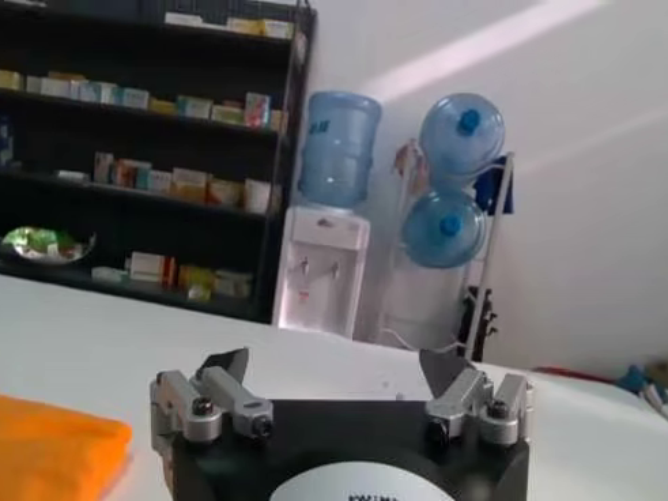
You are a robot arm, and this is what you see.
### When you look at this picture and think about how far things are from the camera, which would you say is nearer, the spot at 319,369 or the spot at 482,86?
The spot at 319,369

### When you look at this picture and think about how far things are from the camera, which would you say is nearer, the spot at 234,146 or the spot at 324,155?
The spot at 324,155

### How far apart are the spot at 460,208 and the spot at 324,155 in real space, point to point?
About 1.7 feet

